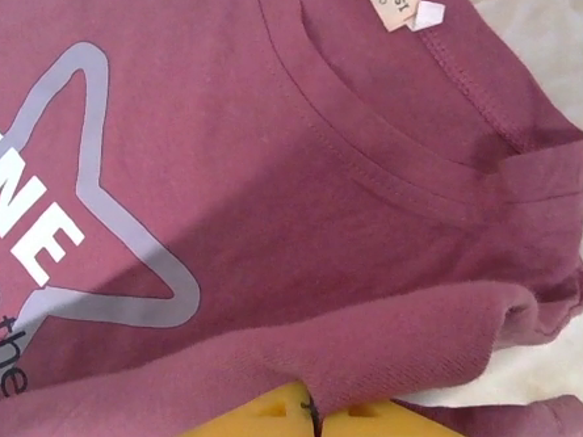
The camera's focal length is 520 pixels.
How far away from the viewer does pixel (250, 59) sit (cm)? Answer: 21.8 cm.
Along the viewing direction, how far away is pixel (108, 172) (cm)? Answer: 23.2 cm.
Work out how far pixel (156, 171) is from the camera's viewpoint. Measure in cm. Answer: 22.6 cm.
